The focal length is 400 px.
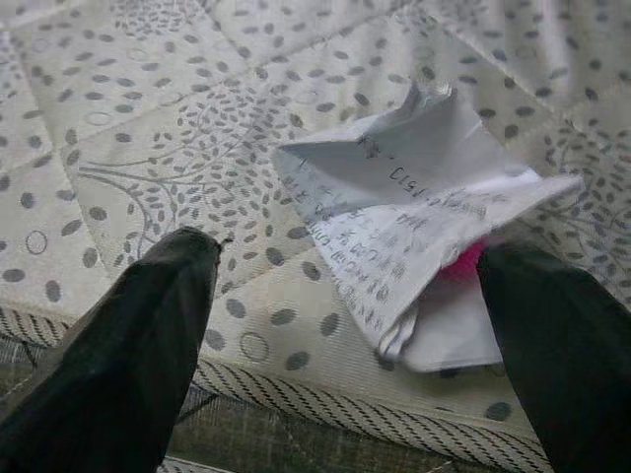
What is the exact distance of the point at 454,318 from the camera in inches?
4.41

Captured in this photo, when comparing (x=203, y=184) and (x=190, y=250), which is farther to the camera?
(x=203, y=184)

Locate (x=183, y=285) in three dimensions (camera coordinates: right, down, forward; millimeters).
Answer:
(-24, 10, 75)

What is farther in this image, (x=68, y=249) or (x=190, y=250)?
(x=68, y=249)

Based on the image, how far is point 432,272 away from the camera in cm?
10.5

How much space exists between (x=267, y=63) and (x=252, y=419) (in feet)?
0.48

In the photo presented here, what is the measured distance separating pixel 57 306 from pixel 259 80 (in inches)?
4.63

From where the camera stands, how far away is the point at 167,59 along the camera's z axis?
0.601 ft

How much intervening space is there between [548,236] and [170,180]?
0.14 m

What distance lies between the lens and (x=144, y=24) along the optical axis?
0.643ft

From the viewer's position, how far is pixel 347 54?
0.601 ft

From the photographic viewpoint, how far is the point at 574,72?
176 mm

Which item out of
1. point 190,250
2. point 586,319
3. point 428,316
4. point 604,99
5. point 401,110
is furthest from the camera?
point 604,99

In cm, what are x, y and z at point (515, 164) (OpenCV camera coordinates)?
(7.1, -2.5, 14.3)

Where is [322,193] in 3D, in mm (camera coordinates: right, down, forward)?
(3, -15, 146)

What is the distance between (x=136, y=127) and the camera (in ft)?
0.54

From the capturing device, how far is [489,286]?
3.62 inches

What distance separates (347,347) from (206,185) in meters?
0.08

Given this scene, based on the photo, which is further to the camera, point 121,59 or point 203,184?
point 121,59

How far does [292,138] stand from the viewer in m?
0.16

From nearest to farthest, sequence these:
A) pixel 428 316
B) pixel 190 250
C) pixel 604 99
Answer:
pixel 190 250 < pixel 428 316 < pixel 604 99

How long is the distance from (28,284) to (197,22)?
14.0cm

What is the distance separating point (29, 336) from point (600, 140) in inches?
8.55
